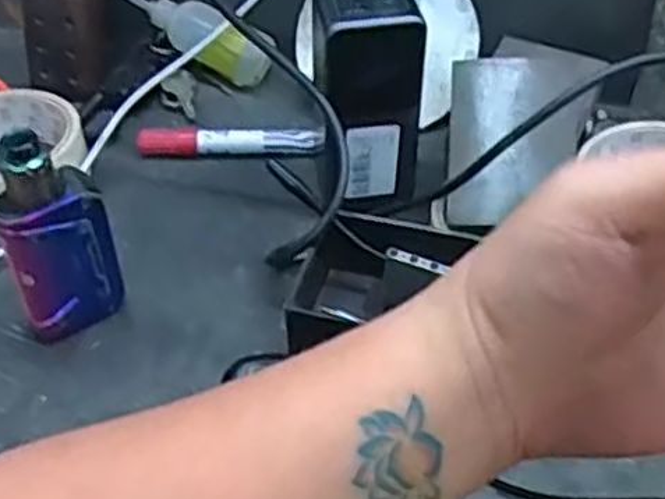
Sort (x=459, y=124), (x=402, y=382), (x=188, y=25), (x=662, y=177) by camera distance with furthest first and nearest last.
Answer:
(x=188, y=25) → (x=459, y=124) → (x=402, y=382) → (x=662, y=177)

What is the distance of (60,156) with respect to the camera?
0.549 metres

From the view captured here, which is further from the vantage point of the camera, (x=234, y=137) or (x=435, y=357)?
(x=234, y=137)

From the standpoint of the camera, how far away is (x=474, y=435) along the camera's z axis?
0.294 m

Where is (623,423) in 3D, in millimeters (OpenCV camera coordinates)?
(97, 58, 307)

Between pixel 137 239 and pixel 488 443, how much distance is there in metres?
0.304

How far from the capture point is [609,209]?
0.863ft

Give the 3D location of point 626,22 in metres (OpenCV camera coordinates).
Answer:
(0.183, -0.141, 0.577)

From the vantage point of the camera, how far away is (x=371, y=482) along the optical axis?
28.1cm

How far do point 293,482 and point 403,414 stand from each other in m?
0.040

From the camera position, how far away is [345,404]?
0.920ft

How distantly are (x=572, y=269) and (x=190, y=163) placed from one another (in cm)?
36.9

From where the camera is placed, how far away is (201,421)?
0.278m

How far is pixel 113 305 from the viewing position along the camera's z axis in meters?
0.496

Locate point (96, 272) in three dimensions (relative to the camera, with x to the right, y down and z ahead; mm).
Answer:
(-123, 12, 475)

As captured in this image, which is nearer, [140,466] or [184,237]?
[140,466]

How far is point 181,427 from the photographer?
278 millimetres

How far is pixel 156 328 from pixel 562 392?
0.260m

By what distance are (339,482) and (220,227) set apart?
0.293 m

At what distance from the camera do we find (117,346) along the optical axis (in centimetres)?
48.8

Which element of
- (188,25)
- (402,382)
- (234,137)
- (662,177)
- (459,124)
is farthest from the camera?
(188,25)

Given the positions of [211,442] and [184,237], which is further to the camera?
[184,237]

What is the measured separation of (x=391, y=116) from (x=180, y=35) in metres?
0.220
